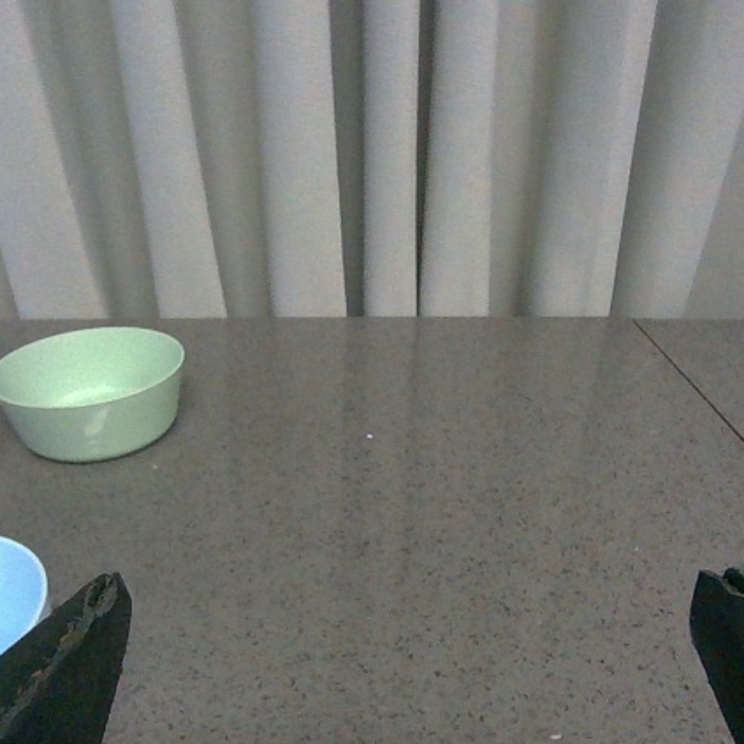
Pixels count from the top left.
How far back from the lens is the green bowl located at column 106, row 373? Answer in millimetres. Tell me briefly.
Measured from the camera, the green bowl located at column 106, row 373 is 491 mm away.
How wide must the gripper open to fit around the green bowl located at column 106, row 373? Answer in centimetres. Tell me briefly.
The true width of the green bowl located at column 106, row 373 is 10.1 cm.
